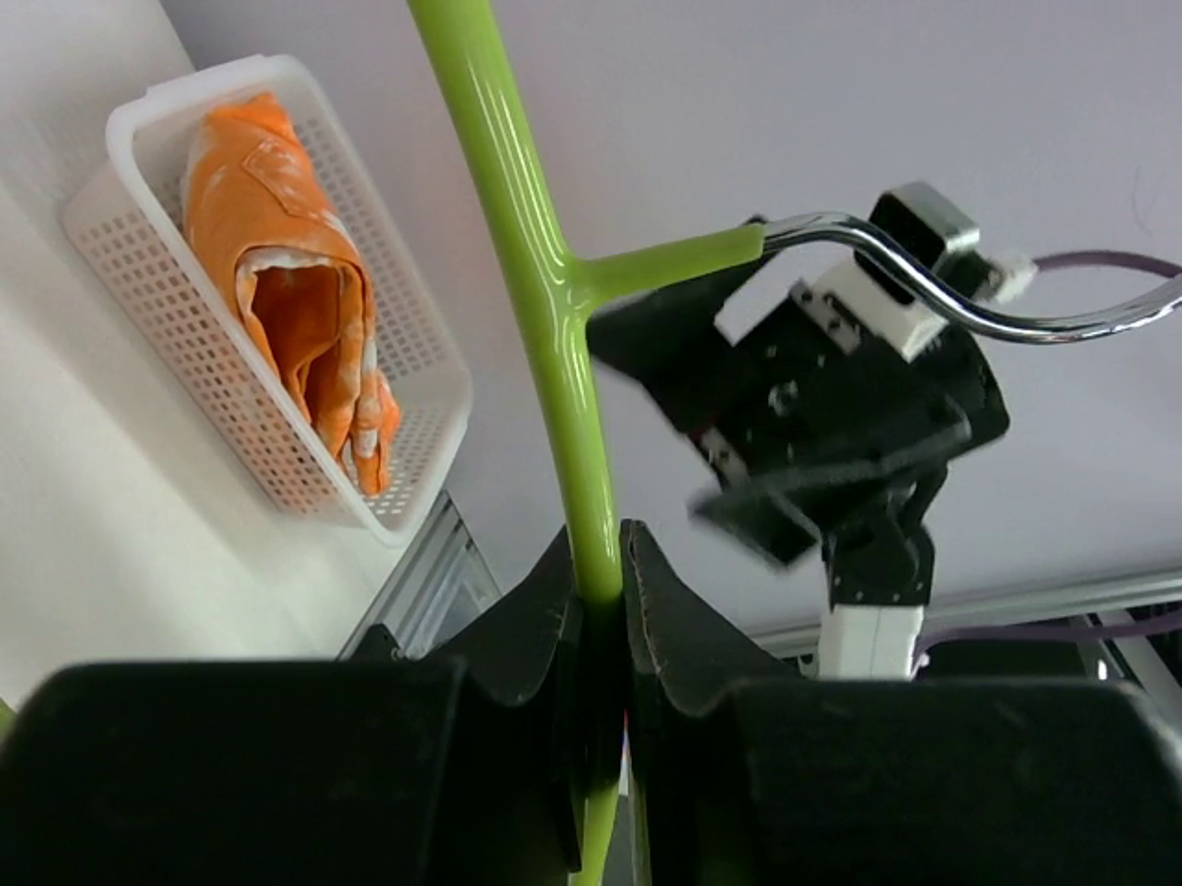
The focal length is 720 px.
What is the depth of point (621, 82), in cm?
61.3
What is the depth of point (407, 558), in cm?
75.5
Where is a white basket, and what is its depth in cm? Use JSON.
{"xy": [120, 220], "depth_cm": 43.2}
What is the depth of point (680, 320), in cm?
32.0
